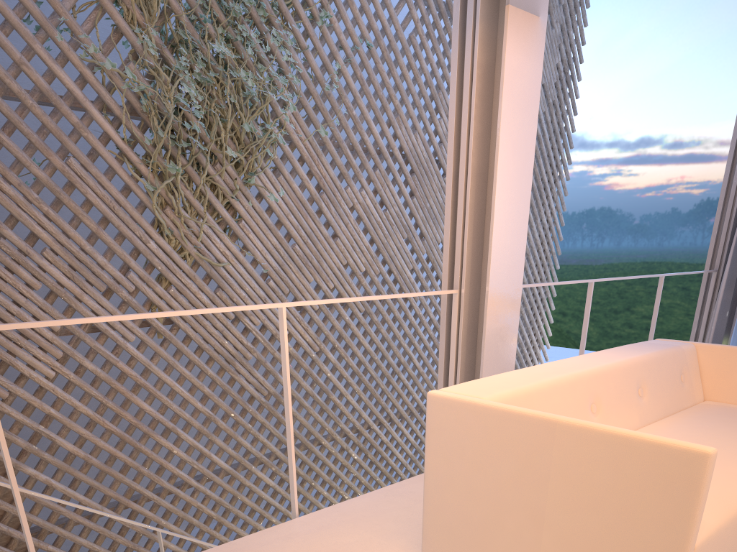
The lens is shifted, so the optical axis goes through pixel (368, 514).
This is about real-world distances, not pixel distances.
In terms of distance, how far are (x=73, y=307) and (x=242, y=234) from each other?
2.81ft

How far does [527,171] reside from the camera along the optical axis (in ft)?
4.85

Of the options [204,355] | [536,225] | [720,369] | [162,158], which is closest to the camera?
[720,369]

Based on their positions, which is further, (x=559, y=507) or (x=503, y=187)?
(x=503, y=187)

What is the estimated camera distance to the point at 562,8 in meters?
4.13

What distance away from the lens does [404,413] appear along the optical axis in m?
3.99

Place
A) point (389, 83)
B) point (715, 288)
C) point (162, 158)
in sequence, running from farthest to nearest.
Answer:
point (389, 83) > point (715, 288) > point (162, 158)

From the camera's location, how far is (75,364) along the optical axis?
3.67 metres

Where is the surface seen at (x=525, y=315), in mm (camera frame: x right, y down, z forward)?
(1292, -1642, 4888)

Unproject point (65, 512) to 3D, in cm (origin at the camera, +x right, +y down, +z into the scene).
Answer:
(-124, 0, 242)

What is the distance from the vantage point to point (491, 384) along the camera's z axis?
3.69 feet

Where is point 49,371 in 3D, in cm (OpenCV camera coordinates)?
(-121, -54, 224)

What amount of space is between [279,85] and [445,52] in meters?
1.35

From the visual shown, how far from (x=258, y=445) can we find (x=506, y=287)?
345 cm

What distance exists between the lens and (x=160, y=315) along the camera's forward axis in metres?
1.07

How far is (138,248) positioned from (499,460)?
2.03m

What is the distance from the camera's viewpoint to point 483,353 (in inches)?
62.2

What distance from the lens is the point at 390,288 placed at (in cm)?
358

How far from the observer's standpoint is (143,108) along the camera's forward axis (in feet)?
7.31

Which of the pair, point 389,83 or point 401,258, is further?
point 401,258

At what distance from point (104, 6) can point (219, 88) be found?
0.50m

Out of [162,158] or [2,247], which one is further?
[162,158]

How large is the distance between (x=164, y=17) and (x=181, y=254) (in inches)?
32.8
